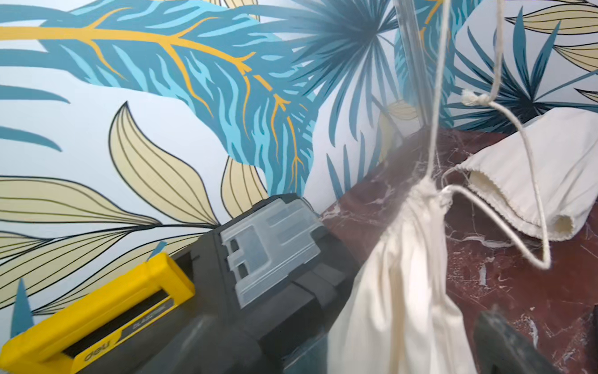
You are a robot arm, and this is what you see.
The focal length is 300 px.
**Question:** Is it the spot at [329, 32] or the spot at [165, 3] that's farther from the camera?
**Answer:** The spot at [329, 32] is farther.

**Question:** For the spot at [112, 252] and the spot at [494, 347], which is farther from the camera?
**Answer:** It would be the spot at [112, 252].

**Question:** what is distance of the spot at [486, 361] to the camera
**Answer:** Around 85mm.

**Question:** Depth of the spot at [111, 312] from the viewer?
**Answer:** Around 284mm.

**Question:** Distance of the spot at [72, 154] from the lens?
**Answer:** Maybe 443mm.

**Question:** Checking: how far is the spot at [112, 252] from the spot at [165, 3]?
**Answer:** Estimated: 348mm.

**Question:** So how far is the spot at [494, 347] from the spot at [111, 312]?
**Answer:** Approximately 293mm.

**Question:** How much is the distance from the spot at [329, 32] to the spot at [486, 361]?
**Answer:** I'd say 639mm.

